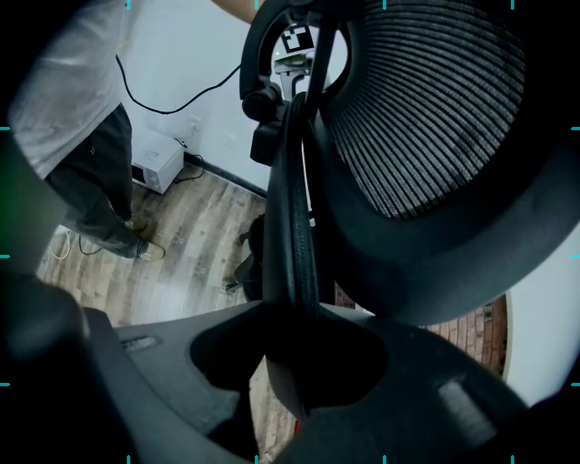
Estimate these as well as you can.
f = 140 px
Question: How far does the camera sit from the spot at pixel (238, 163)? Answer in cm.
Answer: 105.5

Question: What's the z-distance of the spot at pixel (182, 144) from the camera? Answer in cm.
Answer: 78.7

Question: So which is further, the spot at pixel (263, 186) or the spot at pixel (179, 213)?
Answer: spot at pixel (263, 186)

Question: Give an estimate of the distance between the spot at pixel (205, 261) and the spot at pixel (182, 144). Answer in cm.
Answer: 93.0

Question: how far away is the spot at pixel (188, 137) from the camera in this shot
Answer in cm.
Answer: 81.0

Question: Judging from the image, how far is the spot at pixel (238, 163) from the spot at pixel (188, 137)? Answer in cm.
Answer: 46.7

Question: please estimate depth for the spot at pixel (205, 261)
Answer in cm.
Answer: 88.6

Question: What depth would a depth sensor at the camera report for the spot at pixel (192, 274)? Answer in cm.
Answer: 80.6

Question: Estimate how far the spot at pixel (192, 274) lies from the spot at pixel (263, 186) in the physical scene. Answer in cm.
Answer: 97.0

